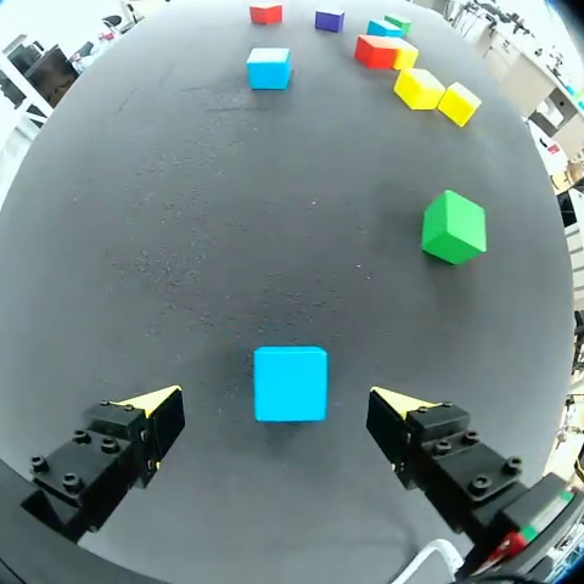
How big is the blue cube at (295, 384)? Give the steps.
Actual size ~ 3.0 cm
Edge pixels: (254, 384), (326, 384)
Apparent size = 326 - 254 = 72 px
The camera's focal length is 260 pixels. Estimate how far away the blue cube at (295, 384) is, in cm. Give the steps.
Depth = focal length * actual size / apparent size = 260 * 3.0 / 72 = 10.8 cm
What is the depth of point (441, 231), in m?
0.116
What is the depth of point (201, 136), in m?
0.155
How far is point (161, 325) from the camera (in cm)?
13.9
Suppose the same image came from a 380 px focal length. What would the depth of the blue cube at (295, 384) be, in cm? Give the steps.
Depth = focal length * actual size / apparent size = 380 * 3.0 / 72 = 15.8 cm
